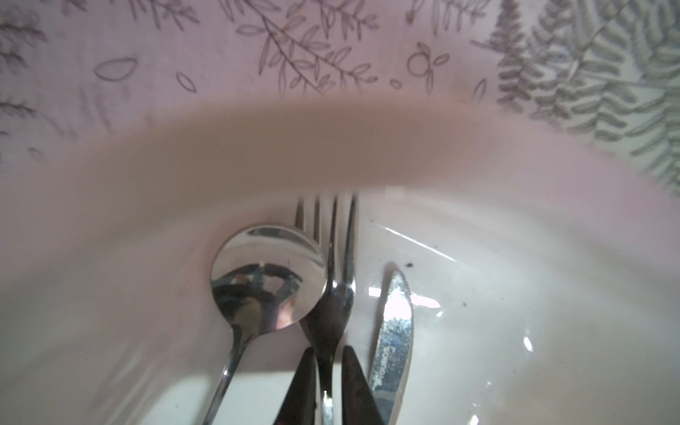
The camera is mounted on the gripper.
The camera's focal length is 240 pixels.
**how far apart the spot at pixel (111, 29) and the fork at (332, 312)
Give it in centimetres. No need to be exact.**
Close to 10 centimetres.

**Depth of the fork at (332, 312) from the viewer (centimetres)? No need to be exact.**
Around 9 centimetres.

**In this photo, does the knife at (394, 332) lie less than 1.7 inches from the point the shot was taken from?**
No.

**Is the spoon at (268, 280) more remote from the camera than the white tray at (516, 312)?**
No.

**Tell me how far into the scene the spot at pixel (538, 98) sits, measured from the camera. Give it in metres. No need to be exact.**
0.08 metres.

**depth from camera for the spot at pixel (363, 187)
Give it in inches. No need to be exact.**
Maybe 3 inches.

